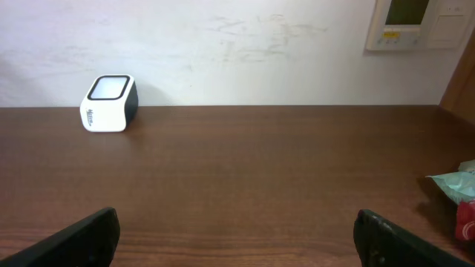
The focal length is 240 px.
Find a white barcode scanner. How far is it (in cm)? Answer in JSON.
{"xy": [109, 104], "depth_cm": 48.4}
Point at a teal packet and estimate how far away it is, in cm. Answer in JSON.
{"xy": [456, 182], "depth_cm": 31.7}
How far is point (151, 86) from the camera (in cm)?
60.5
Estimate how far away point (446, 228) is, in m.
0.30
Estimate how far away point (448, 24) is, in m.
0.53
